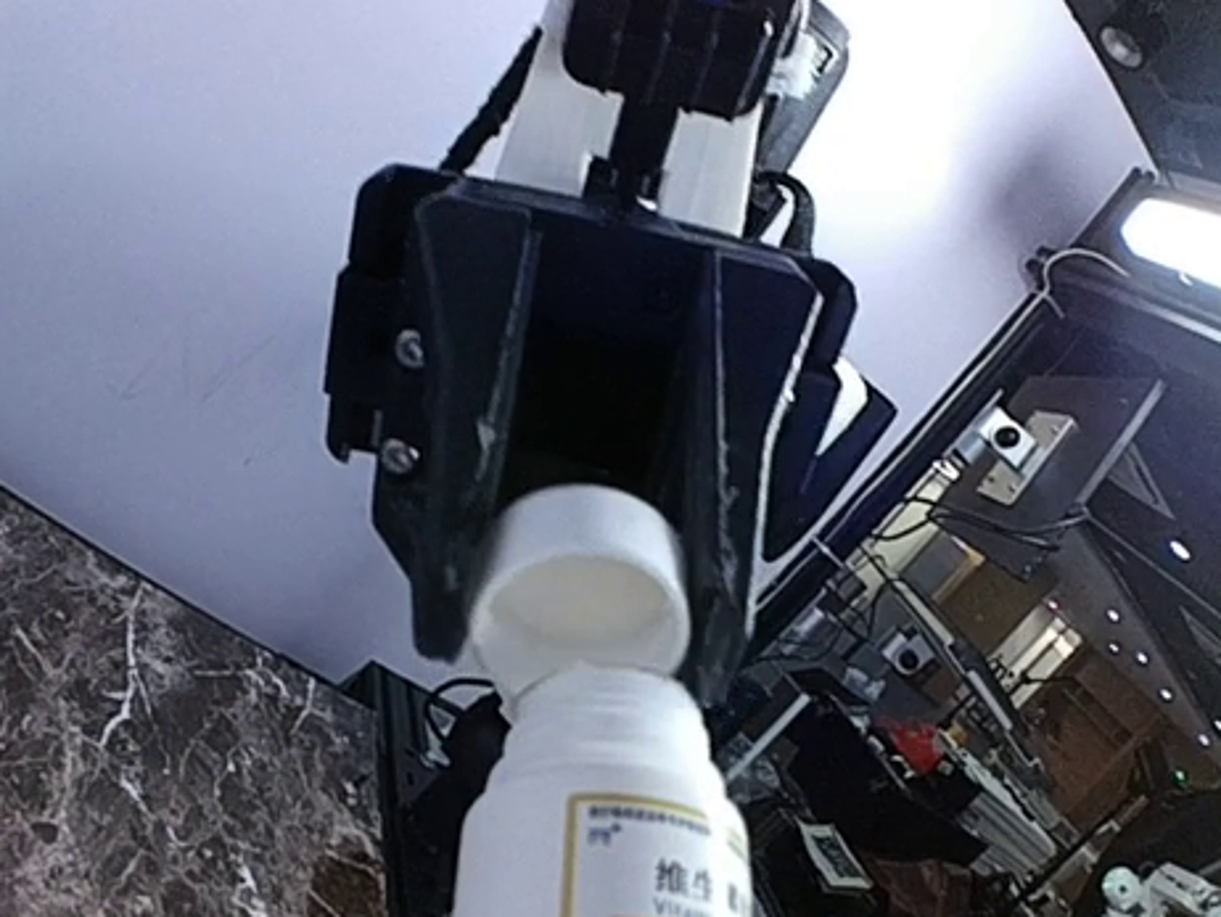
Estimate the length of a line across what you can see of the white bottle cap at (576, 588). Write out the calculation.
True span ~ 2.5 cm
Edge pixels: (472, 615), (680, 563)
Span in pixels = sqrt((680 - 472)**2 + (615 - 563)**2) = 214 px
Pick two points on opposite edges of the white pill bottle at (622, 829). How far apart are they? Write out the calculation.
True span ~ 3.0 cm
Edge pixels: (466, 829), (743, 829)
Span in pixels = 743 - 466 = 277 px
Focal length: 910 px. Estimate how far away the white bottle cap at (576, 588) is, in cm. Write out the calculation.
Distance from the camera = focal length * true span / span in pixels = 910 * 2.5 / 214 = 10.6 cm
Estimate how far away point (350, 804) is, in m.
0.657
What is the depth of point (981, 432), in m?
0.863
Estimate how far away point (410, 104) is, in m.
0.635
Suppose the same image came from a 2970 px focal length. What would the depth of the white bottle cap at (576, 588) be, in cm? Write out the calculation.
Distance from the camera = focal length * true span / span in pixels = 2970 * 2.5 / 214 = 34.7 cm
